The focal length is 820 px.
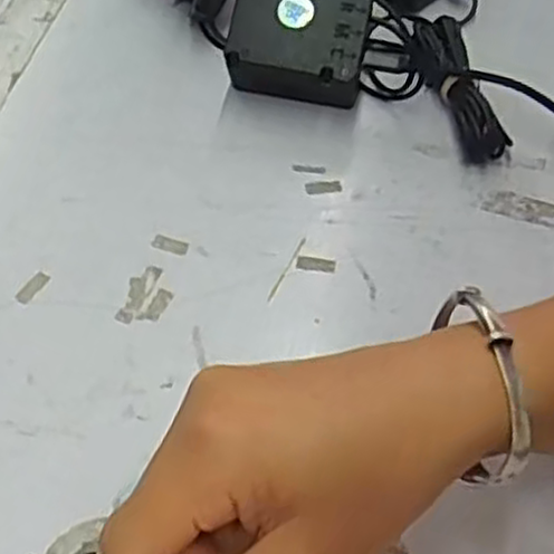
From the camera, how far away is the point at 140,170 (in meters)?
0.458

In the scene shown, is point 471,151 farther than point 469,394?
Yes

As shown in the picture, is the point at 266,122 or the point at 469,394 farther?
the point at 266,122

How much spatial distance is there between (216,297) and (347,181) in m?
0.106

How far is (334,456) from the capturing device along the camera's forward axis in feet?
0.807

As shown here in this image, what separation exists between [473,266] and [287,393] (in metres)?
0.198

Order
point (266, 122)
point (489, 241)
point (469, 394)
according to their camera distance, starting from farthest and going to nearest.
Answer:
point (266, 122) > point (489, 241) > point (469, 394)

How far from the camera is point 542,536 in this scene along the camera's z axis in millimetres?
333

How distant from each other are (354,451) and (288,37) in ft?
0.932

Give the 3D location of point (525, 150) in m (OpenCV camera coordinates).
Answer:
(0.143, -0.073, 0.465)

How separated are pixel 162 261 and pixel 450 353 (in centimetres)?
18.7

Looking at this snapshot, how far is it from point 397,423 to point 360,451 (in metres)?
0.014

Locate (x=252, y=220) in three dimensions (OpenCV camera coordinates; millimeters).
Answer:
(-13, -31, 434)

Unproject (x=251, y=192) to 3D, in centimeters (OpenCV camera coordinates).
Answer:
(-1.4, -4.7, 44.8)

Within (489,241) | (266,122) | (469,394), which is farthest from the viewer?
(266,122)

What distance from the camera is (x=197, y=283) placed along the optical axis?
1.338 ft

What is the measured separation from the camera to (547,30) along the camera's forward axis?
54.9 cm

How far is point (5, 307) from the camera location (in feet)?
1.310

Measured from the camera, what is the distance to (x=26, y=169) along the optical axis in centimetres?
45.6

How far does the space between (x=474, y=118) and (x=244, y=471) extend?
11.86 inches

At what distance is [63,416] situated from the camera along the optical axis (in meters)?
0.364

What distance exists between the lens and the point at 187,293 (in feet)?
1.326
